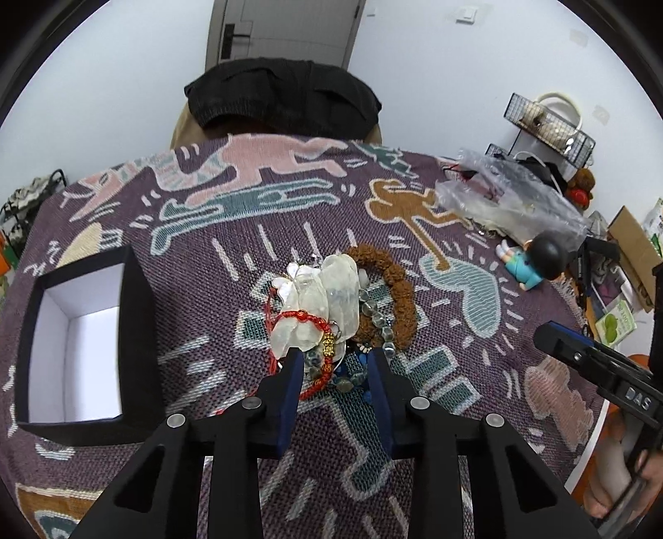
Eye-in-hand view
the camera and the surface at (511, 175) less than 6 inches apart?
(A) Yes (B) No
B
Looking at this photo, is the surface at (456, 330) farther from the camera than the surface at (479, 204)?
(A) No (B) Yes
A
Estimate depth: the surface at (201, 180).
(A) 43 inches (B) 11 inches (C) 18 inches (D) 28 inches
B
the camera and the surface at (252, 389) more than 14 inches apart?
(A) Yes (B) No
B
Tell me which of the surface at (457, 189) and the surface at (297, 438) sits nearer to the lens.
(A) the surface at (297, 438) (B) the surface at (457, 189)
A
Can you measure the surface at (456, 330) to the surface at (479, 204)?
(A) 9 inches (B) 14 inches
A
